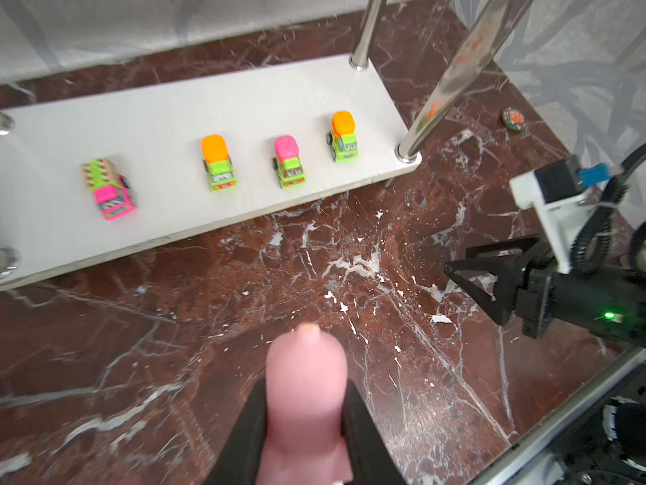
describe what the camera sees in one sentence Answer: A gripper holds a smooth pink object over a reddish-brown marble surface, with small toy vehicles on a white shelf and another black gripper at the right.
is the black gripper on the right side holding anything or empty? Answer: empty
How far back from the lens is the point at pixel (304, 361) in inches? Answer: 3.1
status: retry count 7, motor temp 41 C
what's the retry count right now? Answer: The retry count is 7.
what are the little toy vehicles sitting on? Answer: They are on the white shelf.
